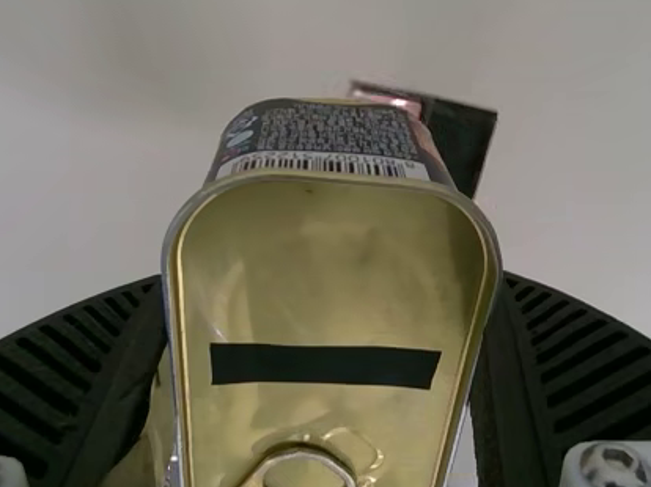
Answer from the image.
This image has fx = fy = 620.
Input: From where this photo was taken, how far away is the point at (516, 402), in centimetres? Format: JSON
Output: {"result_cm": 8.6}
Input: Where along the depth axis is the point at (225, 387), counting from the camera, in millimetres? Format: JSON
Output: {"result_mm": 112}
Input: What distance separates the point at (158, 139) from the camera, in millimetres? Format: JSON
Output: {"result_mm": 236}
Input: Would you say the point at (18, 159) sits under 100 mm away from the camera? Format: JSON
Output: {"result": false}
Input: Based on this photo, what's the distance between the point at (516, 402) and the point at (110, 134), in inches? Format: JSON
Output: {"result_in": 7.5}
